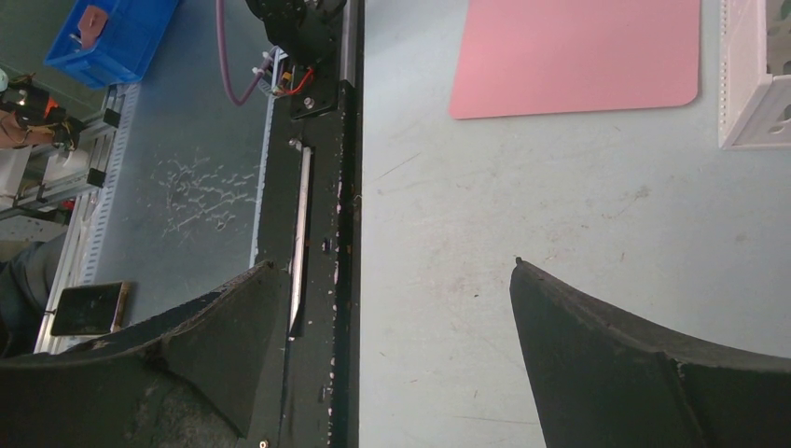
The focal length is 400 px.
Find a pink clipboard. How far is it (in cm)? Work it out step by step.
Location: (559, 56)
Opposite edges: (459, 59), (698, 59)
Size in the image = 698 − 459 = 239 px
Physical size ≈ 21.8 cm
Distance from the camera = focal length × physical size ÷ size in the image = 400 × 21.8 ÷ 239 = 36.5 cm
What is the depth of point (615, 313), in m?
0.095
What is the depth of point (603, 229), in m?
0.331
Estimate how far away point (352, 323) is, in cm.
41.5
